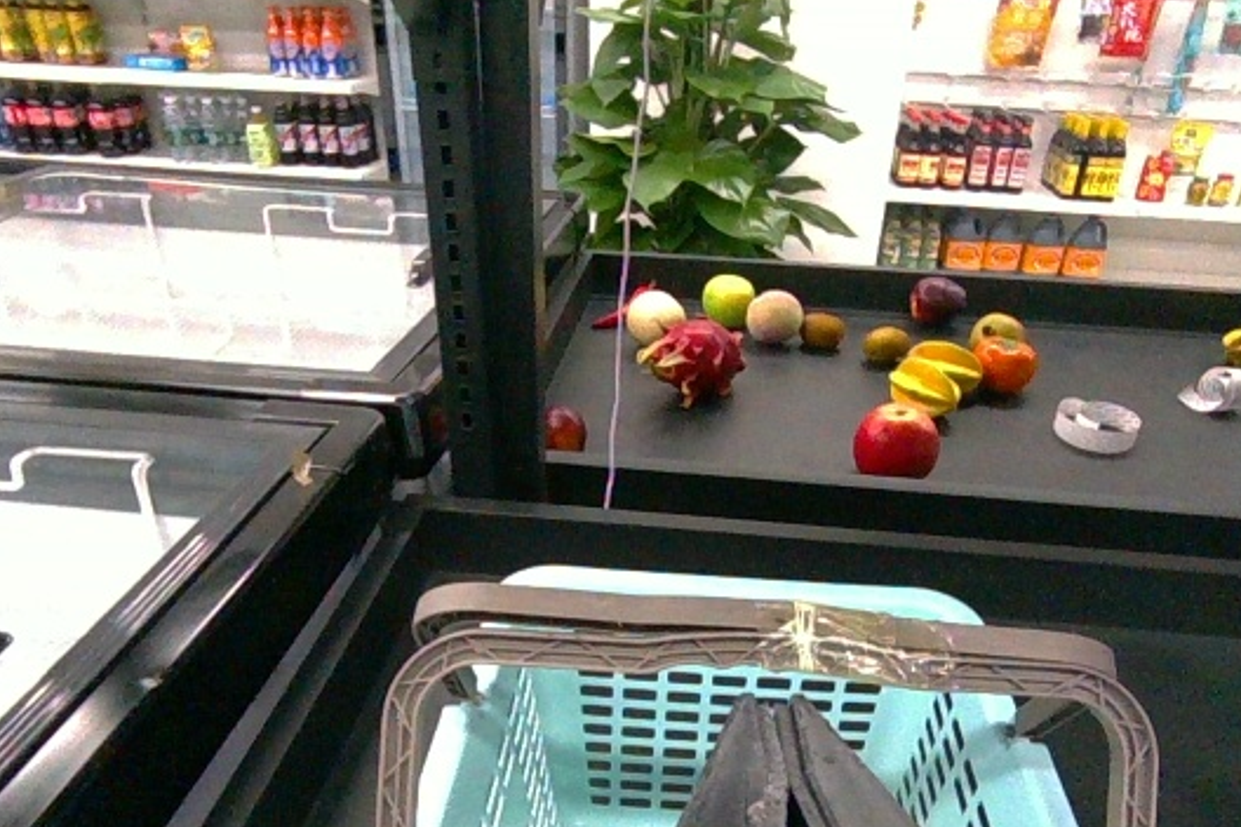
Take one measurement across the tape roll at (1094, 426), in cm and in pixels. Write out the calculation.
Actual size ≈ 10.2 cm
Edges: (1056, 420), (1137, 433)
Size in the image = √((1137 − 1056)² + (433 − 420)²) = 82 px
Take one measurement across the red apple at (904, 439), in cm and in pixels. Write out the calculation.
Actual size ≈ 9.3 cm
Edges: (856, 436), (938, 442)
Size in the image = √((938 − 856)² + (442 − 436)²) = 82 px
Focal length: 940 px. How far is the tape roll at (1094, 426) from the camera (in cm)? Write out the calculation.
Distance = focal length × actual size ÷ size in the image = 940 × 10.2 ÷ 82 = 116.9 cm
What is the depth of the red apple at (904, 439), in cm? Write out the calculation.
Distance = focal length × actual size ÷ size in the image = 940 × 9.3 ÷ 82 = 106.6 cm
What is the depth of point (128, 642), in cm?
56.1
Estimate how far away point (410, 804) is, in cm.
35.1
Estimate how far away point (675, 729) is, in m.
0.652
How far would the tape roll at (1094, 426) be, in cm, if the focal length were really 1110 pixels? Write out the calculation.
Distance = focal length × actual size ÷ size in the image = 1110 × 10.2 ÷ 82 = 138.1 cm
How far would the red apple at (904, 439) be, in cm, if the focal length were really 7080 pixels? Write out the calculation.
Distance = focal length × actual size ÷ size in the image = 7080 × 9.3 ÷ 82 = 803.0 cm
